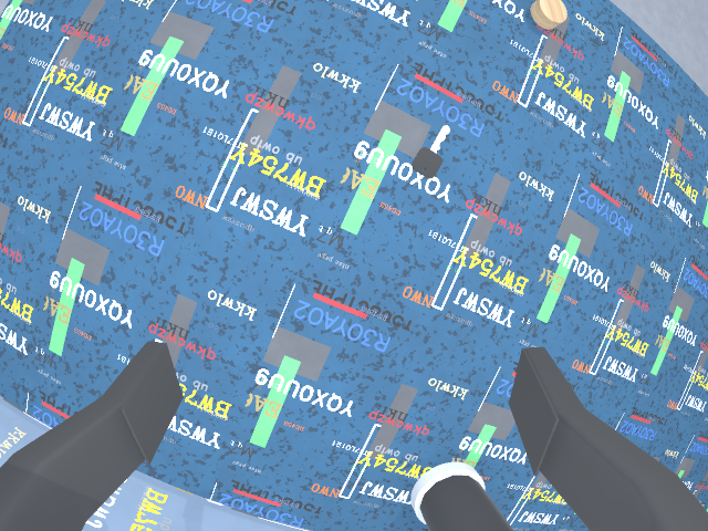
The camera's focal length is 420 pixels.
The cylinder at (549, 12) — depth? No need to be exact. Say it as you would aloud.
=> Thirty-eight centimetres
The key at (430, 156) from point (614, 426), distance? No need to be exact. Say it as you would aloud.
=> Forty-six centimetres
Checking: how far is the key at (430, 156) from my camera right now? No need to be exact. Say it as you would aloud.
=> Forty centimetres
please estimate depth for point (241, 195)
No need to be exact. Say it as you would aloud.
=> Thirty-eight centimetres
